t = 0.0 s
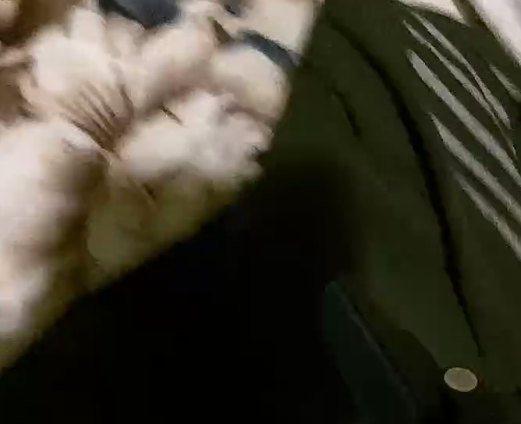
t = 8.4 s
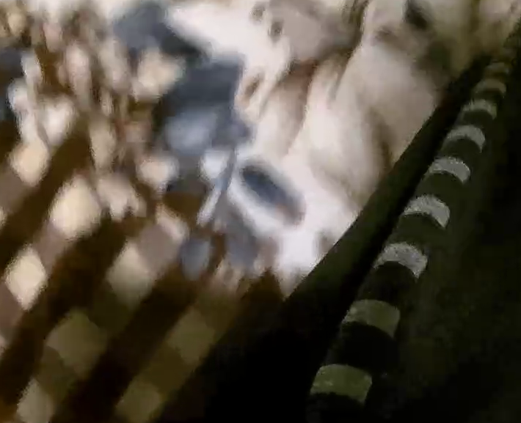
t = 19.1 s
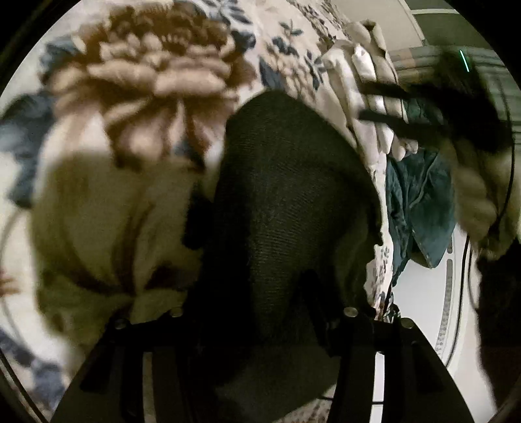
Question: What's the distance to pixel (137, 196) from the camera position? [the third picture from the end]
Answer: 7.4 inches

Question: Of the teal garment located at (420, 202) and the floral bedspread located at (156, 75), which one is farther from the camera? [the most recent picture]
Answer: The teal garment

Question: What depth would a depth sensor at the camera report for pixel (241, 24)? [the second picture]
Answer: 8.7 inches

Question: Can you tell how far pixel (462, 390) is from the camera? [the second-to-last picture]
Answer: 7.7 inches

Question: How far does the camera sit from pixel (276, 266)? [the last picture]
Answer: 4.4 inches

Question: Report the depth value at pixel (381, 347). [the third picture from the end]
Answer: 3.6 inches

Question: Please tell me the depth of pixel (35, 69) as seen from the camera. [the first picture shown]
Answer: 6.9 inches

